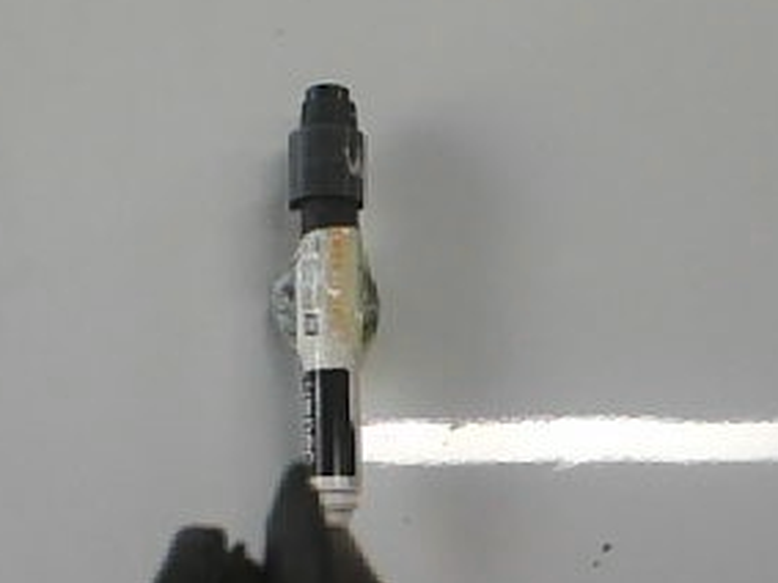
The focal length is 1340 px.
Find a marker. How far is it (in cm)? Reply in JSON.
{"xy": [325, 301], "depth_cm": 35.4}
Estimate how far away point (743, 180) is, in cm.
38.9
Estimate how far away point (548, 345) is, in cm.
38.0
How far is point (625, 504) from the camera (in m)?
0.372
